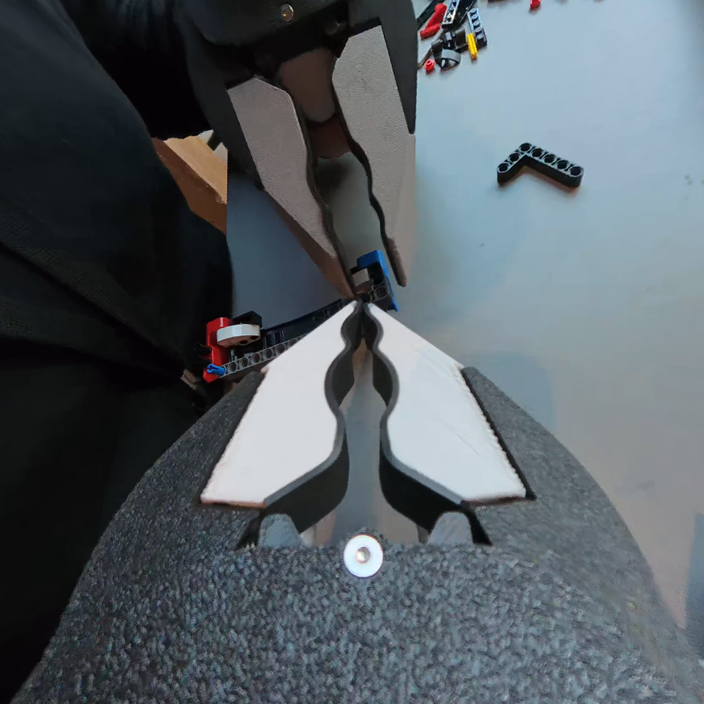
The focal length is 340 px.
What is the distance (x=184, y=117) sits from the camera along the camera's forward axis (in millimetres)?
279

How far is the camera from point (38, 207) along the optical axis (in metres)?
0.148

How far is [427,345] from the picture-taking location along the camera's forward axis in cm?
10.7

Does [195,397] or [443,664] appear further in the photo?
[195,397]

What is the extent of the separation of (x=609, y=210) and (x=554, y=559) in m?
0.173

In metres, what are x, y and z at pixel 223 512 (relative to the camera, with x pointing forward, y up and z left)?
(0.063, -0.029, 0.023)

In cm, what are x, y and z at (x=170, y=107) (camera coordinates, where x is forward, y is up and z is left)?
(27.2, 19.8, 14.6)

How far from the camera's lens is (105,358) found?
0.160 m

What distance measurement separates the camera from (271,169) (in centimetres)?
14.5

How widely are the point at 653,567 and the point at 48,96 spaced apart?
12.23 inches

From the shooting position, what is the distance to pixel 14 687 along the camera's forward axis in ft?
0.447

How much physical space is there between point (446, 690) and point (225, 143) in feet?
0.585

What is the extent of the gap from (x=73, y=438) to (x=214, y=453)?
119 millimetres

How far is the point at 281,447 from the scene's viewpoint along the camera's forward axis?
0.075 m

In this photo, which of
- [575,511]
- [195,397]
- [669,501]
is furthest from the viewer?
[195,397]

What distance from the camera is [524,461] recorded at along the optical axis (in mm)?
70

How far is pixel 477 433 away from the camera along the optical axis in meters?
0.077

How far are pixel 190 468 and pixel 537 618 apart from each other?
0.210ft

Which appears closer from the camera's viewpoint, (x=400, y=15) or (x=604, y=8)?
(x=400, y=15)

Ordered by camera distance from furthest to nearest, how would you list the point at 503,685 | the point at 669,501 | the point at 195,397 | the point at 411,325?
1. the point at 195,397
2. the point at 411,325
3. the point at 669,501
4. the point at 503,685

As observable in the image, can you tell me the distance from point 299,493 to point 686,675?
6.0 centimetres

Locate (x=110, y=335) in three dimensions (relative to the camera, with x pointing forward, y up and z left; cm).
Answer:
(16.2, 0.8, 11.1)

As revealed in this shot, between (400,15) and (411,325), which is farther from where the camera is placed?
(411,325)
